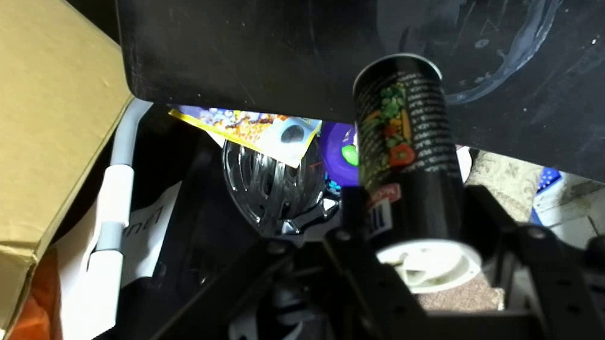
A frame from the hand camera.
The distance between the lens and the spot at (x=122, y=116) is 52.8 centimeters.
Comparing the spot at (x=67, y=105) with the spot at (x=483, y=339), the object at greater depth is the spot at (x=67, y=105).
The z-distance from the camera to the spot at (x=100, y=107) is 50.4 centimeters.
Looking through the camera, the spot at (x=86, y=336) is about 43.9 centimeters away.
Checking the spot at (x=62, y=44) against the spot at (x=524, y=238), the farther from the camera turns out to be the spot at (x=62, y=44).
